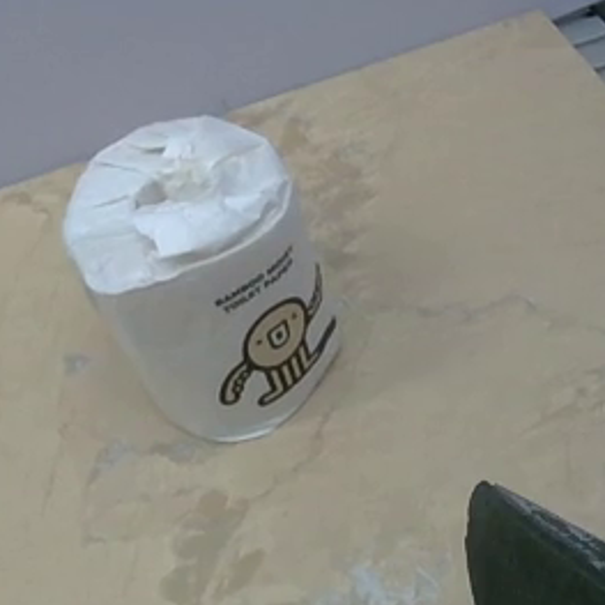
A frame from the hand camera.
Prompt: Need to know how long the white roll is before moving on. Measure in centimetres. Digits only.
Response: 15.0

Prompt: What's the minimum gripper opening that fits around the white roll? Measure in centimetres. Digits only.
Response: 9.0

